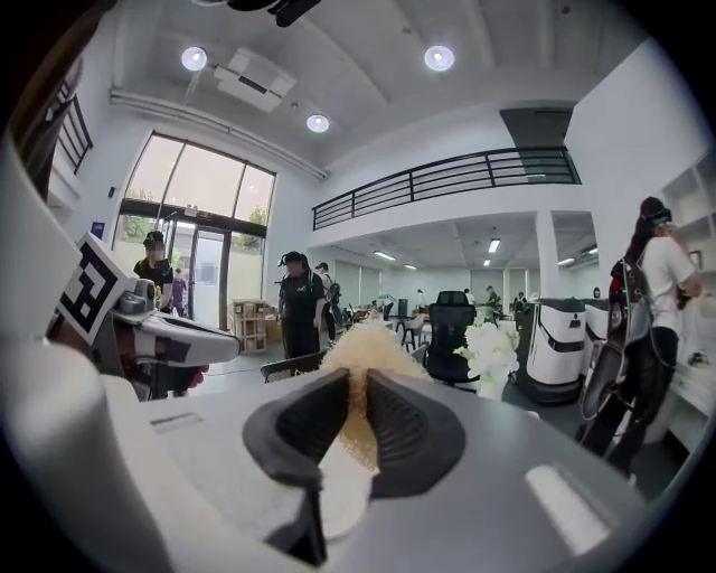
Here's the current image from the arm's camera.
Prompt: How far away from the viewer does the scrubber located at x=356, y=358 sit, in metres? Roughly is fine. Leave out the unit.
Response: 0.11

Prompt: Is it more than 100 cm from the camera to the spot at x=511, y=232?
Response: Yes.

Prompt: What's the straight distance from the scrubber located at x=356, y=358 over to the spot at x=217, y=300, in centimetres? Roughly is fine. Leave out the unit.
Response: 428

